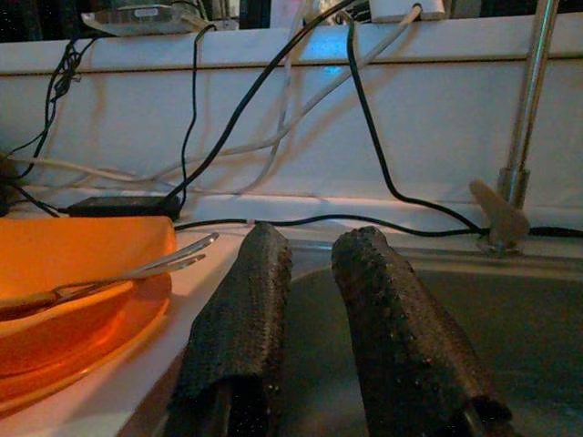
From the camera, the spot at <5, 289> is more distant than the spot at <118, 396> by 0.079 m.
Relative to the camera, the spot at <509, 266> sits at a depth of 0.368 m.
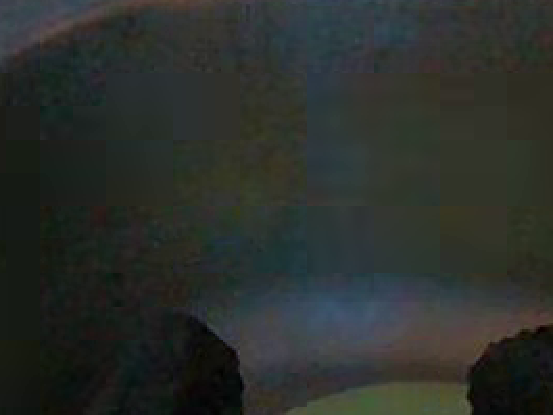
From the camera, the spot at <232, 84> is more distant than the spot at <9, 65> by 0.055 m.
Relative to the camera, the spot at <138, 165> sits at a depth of 0.318 m.
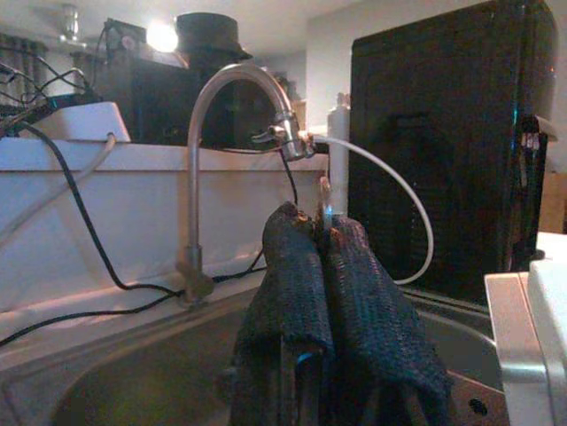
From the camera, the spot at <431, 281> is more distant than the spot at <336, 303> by 0.552 m.
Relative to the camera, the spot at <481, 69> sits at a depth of 0.518 m.
